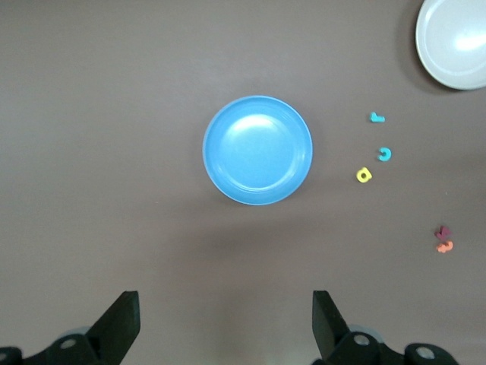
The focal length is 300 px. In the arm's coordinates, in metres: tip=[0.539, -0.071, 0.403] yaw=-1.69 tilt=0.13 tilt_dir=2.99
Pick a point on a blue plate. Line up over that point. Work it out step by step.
Blue plate: at (257, 150)
Where the gripper would land: (240, 172)
Error right in the picture: about 0.033 m
Error up in the picture: about 0.039 m
Picture right, in the arm's axes = (cos(yaw), sin(yaw)) = (cos(-1.69), sin(-1.69)) = (-0.119, -0.993)
Picture up, in the arm's axes = (-sin(yaw), cos(yaw)) = (0.993, -0.119)
Move = error right * picture right + error up * picture up = 0.033 * (-0.119, -0.993) + 0.039 * (0.993, -0.119) = (0.035, -0.037) m
New position = tip + move = (0.539, -0.071) + (0.035, -0.037) = (0.574, -0.108) m
Length of the move = sqrt(0.035^2 + (-0.037)^2) = 0.051 m
Lined up before the move (within 0.02 m)? 0.051 >= 0.02, so no
